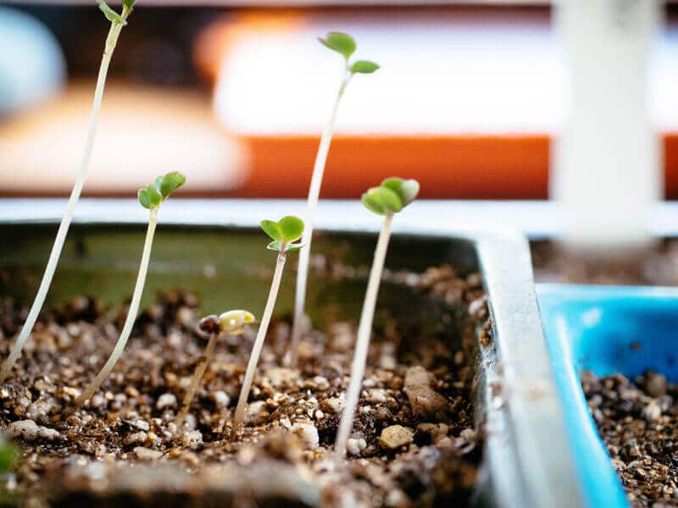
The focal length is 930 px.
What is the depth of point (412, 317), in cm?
16.8
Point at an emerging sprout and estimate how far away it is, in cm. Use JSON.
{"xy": [319, 169], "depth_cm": 14.5}
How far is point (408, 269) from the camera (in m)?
0.171
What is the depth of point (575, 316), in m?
0.157
